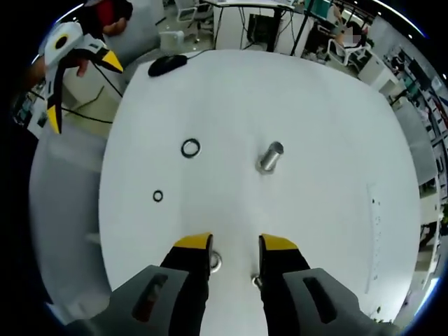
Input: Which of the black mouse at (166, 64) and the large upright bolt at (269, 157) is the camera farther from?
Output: I think the black mouse.
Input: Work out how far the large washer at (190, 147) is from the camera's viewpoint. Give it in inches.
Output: That's 9.2 in.
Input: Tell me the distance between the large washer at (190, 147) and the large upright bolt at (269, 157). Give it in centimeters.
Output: I'd say 12.7 cm.
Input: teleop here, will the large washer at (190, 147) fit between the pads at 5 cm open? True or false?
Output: true
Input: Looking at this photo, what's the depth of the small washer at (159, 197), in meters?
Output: The small washer at (159, 197) sits about 0.209 m away.
